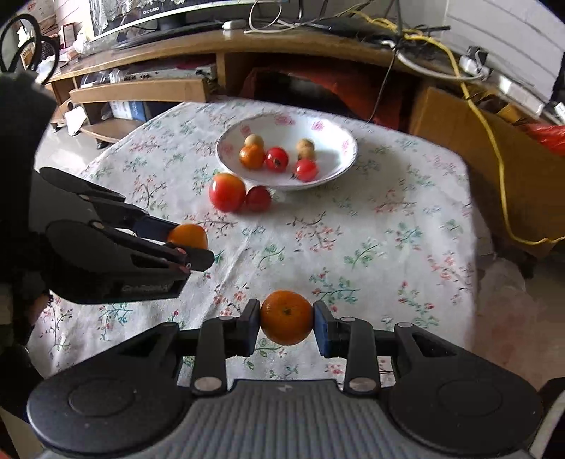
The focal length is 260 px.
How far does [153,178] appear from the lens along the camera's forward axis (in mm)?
328

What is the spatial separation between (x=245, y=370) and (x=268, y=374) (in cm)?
1.9

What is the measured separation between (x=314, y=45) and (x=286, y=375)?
478 millimetres

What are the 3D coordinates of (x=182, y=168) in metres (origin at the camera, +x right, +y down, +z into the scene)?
(-0.145, -0.108, 0.341)

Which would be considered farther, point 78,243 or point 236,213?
point 236,213

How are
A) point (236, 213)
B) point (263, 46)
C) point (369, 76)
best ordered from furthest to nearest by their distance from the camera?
point (369, 76) → point (263, 46) → point (236, 213)

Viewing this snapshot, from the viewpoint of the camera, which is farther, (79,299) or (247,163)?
(247,163)

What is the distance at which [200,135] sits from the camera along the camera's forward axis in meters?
0.394

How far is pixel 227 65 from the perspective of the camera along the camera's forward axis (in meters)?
0.451

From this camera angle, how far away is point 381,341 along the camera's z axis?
8.6 cm

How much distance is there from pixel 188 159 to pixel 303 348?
0.301 meters

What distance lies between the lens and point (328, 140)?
0.356m

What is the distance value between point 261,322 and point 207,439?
0.308ft

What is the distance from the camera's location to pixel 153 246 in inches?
5.53

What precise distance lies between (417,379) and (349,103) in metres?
0.520

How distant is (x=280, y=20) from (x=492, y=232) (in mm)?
685

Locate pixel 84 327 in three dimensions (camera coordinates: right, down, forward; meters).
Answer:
(-0.203, 0.084, 0.200)

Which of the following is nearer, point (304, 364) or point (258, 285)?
point (304, 364)

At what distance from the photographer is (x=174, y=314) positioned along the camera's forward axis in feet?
0.720

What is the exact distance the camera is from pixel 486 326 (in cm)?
42.3

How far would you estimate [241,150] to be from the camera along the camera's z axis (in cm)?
31.6

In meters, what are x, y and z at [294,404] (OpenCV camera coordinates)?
(0.002, 0.036, 0.051)

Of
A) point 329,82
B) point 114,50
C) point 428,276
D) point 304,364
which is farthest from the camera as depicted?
point 114,50
